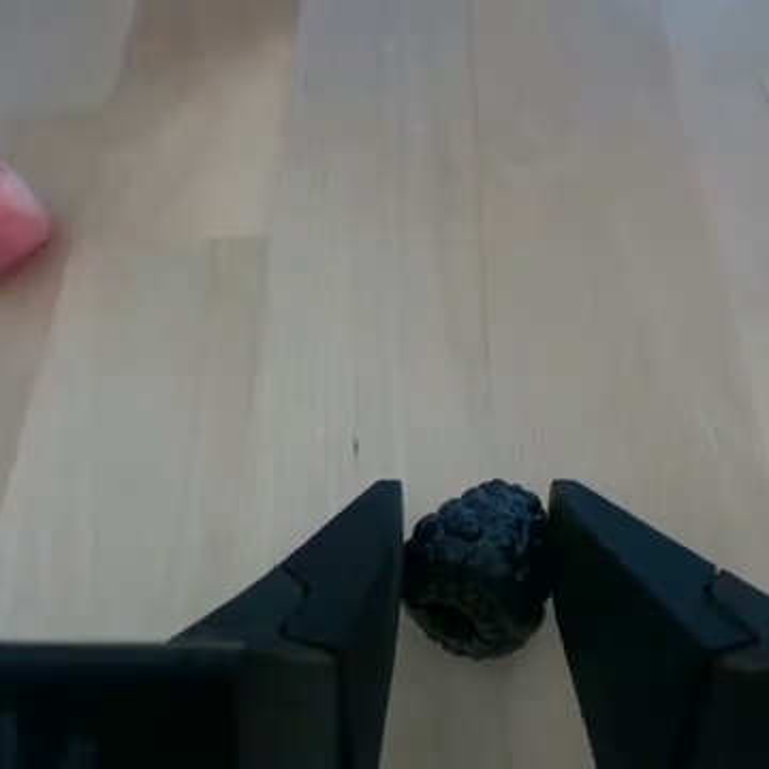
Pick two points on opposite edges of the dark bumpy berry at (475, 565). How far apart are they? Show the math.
Real size: about 2.5 cm
Endpoints: (475, 488), (475, 658)
Apparent size = 658 - 488 = 170 px
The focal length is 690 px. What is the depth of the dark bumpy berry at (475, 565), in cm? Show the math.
Depth = focal length * real size / apparent size = 690 * 2.5 / 170 = 10.1 cm
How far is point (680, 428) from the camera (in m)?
0.121
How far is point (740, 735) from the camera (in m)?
0.054
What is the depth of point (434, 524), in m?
0.103
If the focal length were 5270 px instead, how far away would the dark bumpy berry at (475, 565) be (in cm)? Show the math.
Depth = focal length * real size / apparent size = 5270 * 2.5 / 170 = 77.5 cm
